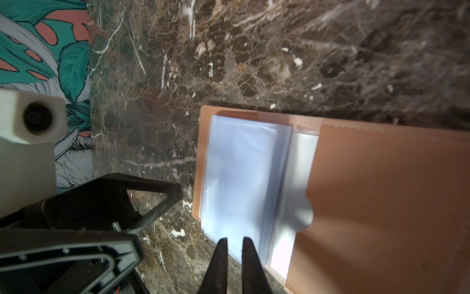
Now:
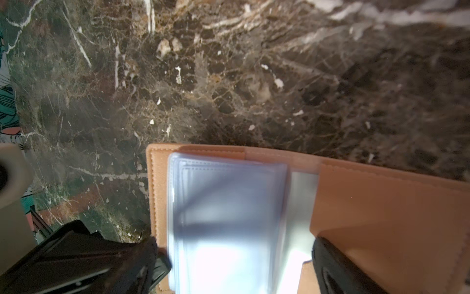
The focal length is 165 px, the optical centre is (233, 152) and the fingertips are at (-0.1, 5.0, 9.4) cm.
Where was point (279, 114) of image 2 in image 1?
[298, 90]
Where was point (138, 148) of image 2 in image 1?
[175, 137]
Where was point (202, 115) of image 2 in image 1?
[228, 101]
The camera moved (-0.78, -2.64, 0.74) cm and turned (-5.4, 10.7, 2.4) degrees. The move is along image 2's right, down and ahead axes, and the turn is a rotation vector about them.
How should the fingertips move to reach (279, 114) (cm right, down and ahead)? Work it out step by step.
In image 1: (298, 90)
Lens distortion: small
Without the rotation = (298, 90) rotated by (5.4, -10.7, -2.4) degrees = (263, 73)
Disparity in y = 73 - 114 = -41 px
Pixels from centre = 73 - 152 = -79 px
Depth = (focal length · move down - pixels from centre · move ahead) / disparity = (165 · (-2.64) - (-79) · 0.74) / (-41) = (-435.6 - (-58.46)) / (-41) = -377.14 / (-41) = 9.2 cm
Right of the camera = (x - centre x) · depth / focal length = (279 - 233) · 9.2 / 165 = 2.6 cm
Down from the camera = (y - centre y) · depth / focal length = (114 - 152) · 9.2 / 165 = -2.1 cm
From the fingertips = (right, down, depth) - fingertips = (2.6, -2.1, 9.2) - (-0.1, 5.0, 9.4) = (2.7, -7.1, -0.2) cm
Between the fingers? no
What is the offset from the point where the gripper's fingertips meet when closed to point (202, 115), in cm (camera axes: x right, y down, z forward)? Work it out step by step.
In image 1: (228, 101)
Lens distortion: small
Without the rotation = (228, 101) rotated by (5.4, -10.7, -2.4) degrees = (193, 83)
Disparity in y = 83 - 115 = -32 px
Pixels from centre = 83 - 152 = -69 px
Depth = (focal length · move down - pixels from centre · move ahead) / disparity = (165 · (-2.64) - (-69) · 0.74) / (-32) = (-435.6 - (-51.06)) / (-32) = -384.54 / (-32) = 12.0 cm
Right of the camera ≈ -2.3 cm
Down from the camera ≈ -2.5 cm
From the fingertips = (right, down, depth) - fingertips = (-2.3, -2.5, 12.0) - (-0.1, 5.0, 9.4) = (-2.2, -7.5, 2.6) cm
Between the fingers? no
